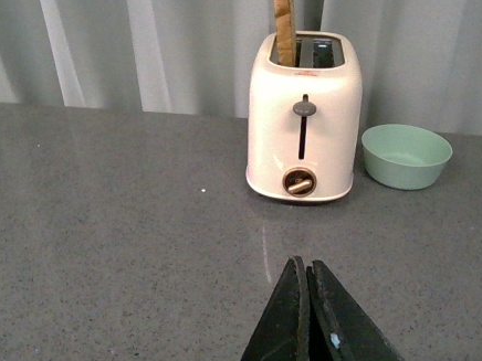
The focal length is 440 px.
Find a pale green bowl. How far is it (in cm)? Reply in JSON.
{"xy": [401, 152], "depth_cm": 65.9}
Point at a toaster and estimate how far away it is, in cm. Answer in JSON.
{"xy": [303, 106], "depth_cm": 45.0}
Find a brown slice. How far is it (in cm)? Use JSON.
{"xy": [283, 7], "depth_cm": 49.7}
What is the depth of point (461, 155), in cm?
68.0
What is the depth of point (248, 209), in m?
0.542
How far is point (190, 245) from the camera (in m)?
0.483
